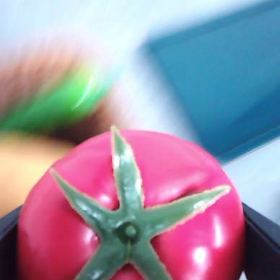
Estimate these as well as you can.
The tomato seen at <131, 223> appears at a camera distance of 98 mm.
